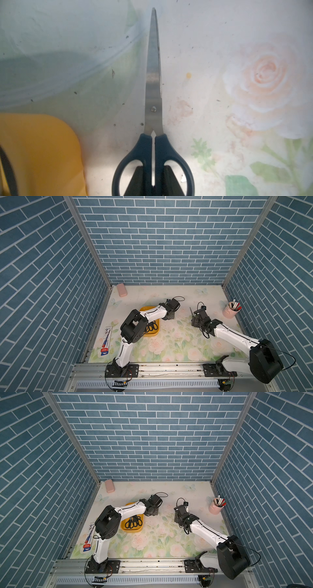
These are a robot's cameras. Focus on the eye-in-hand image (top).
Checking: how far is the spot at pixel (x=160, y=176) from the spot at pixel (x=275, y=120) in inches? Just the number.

5.5

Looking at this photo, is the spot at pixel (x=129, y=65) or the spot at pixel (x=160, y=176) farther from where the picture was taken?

spot at pixel (x=129, y=65)

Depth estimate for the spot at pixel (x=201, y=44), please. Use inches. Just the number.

4.7

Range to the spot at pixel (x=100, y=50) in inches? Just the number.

4.7

